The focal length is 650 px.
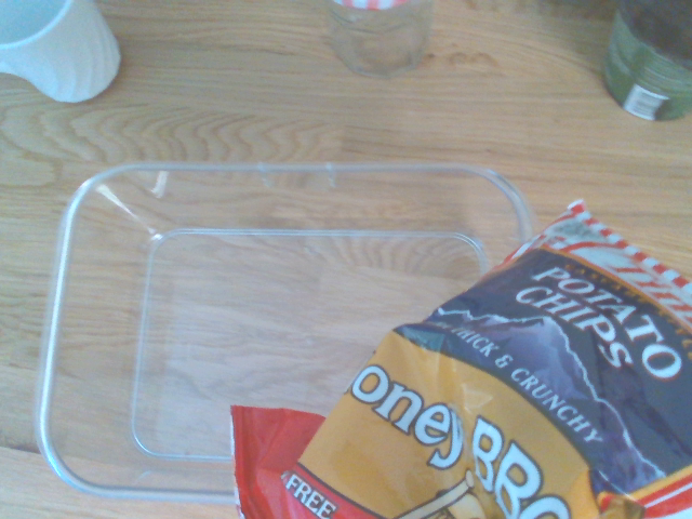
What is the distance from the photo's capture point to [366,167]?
44.3 cm

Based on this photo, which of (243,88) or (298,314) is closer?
(298,314)

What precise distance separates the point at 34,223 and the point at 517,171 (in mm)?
341

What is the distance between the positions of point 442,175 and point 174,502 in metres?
0.266

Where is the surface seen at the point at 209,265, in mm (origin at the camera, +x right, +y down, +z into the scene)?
(-94, 8, 447)

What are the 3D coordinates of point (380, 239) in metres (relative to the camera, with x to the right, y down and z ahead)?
(0.022, -0.009, 0.440)

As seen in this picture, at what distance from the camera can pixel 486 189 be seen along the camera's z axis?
1.434 feet

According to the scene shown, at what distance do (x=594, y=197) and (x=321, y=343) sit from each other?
0.203 metres

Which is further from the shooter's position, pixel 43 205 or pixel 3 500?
pixel 43 205

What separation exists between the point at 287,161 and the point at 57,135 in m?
0.174

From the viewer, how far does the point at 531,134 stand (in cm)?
45.2

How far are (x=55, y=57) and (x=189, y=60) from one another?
0.095m

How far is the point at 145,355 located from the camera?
17.08 inches

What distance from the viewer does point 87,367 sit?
1.426 ft

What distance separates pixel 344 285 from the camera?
434 mm

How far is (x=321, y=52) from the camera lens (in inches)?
19.15

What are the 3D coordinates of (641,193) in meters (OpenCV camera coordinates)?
(0.192, -0.039, 0.433)

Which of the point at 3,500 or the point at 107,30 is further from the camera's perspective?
the point at 107,30

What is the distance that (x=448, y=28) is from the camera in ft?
1.579

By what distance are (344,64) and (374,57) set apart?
0.034 m

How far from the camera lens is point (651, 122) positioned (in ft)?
1.459
